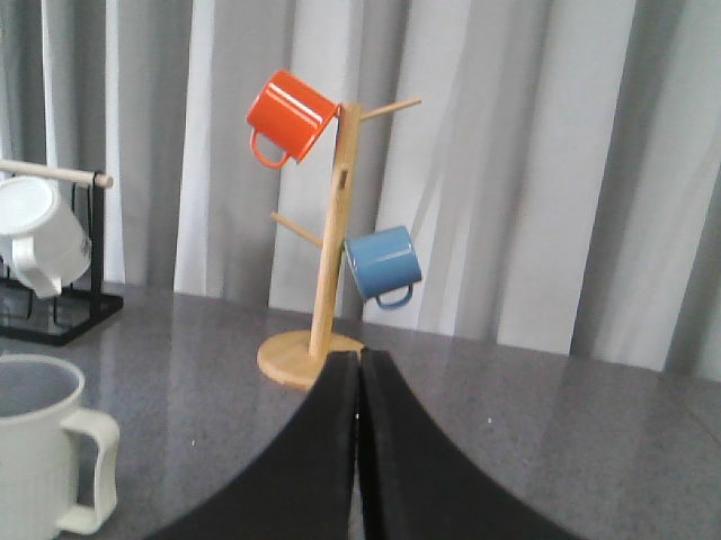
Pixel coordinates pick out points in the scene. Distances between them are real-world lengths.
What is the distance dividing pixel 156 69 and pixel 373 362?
718 millimetres

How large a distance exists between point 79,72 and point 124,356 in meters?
0.389

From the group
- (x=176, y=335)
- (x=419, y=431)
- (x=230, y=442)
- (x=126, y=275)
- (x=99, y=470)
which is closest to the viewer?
(x=419, y=431)

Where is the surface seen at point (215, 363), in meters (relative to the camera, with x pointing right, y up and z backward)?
(-0.151, -0.115, -0.596)

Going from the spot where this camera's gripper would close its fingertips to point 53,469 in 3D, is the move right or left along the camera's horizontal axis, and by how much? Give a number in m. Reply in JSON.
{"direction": "left", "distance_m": 0.180}

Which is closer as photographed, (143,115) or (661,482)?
(661,482)

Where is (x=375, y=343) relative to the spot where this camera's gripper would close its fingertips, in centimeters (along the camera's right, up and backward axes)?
(2.1, -7.8, -58.5)

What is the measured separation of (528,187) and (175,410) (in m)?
0.486

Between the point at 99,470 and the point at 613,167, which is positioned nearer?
the point at 99,470

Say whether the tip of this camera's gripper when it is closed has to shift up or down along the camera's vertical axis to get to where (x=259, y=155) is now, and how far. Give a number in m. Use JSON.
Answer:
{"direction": "up", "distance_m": 0.132}

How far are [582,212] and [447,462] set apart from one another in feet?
2.228

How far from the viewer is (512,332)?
0.757 m

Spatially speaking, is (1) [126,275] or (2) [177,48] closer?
(2) [177,48]

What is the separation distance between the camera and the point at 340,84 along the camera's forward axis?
664 mm

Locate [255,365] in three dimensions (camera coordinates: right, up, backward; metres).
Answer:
(-0.111, -0.118, -0.605)

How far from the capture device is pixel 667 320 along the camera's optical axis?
0.725 meters

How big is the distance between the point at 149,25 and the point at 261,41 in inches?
5.63

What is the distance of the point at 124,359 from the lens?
22.84 inches

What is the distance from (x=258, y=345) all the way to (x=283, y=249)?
0.541 feet

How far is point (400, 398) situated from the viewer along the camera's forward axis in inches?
3.67

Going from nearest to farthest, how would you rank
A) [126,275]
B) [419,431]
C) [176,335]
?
1. [419,431]
2. [176,335]
3. [126,275]

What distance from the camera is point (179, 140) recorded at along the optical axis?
75.7 centimetres

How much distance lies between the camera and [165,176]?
770 millimetres

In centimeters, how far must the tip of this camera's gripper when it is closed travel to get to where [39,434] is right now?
27.2

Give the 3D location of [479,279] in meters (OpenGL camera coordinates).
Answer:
(0.166, -0.031, -0.753)

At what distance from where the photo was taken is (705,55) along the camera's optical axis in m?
0.628

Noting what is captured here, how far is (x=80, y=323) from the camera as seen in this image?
614mm
